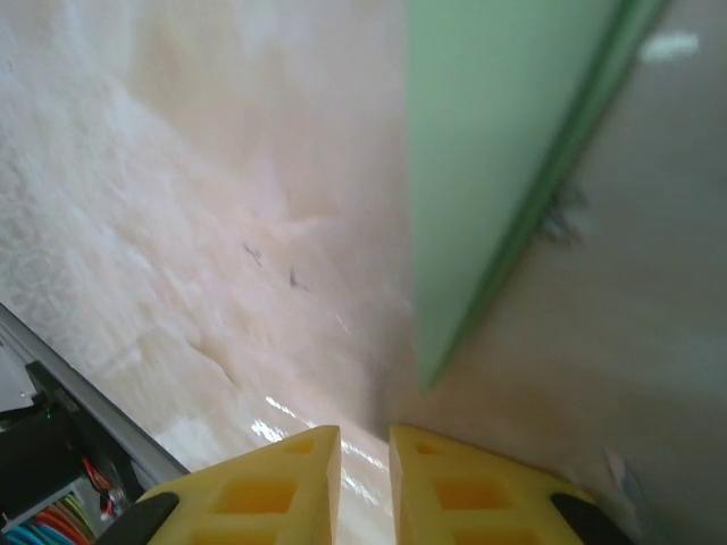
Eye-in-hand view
**Say how much deeper the surface at (x=9, y=378) sits than the surface at (x=545, y=370).**
489 millimeters

**How far off is the surface at (x=272, y=201) from whoever took this picture?**
89 millimeters

**I'd like to know the distance between the surface at (x=670, y=394) and the surface at (x=272, y=201).**
72 millimeters

**Camera distance of the surface at (x=670, y=394)?**
53 millimeters

**How long would a straight line from the surface at (x=545, y=370) to the surface at (x=149, y=309) be?**
140 millimeters

**Relative to the camera, is the surface at (x=149, y=309) farther off than the surface at (x=311, y=147)?**
Yes

